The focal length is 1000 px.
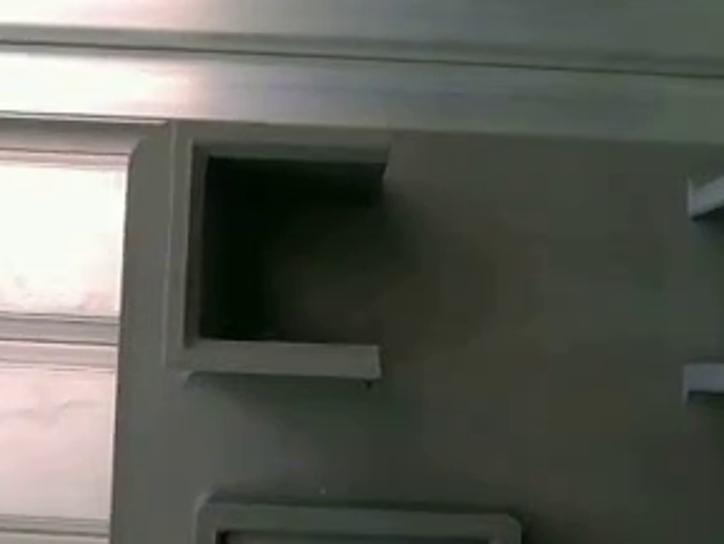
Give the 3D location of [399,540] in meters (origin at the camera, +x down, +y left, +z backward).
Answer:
(0.046, -0.006, -0.168)

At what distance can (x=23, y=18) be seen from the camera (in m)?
0.200

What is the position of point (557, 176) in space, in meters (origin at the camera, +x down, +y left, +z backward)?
(-0.018, -0.037, -0.195)

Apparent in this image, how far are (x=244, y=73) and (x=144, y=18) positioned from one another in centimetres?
2.3

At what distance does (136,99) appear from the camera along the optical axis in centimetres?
19.9

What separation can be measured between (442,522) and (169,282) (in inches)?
2.61

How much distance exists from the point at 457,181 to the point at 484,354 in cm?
3.3

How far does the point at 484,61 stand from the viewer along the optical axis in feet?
0.667

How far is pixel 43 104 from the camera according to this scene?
198mm

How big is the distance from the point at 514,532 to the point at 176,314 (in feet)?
0.240

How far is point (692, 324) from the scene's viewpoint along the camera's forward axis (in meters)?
0.193

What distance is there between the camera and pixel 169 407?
186mm

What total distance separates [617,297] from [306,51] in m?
0.078

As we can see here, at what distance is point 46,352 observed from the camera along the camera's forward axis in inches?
7.66

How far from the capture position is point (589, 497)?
0.189 m

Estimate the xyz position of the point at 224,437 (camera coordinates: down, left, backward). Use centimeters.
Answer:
(3.1, 2.6, -18.6)

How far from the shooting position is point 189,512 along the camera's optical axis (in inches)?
7.25
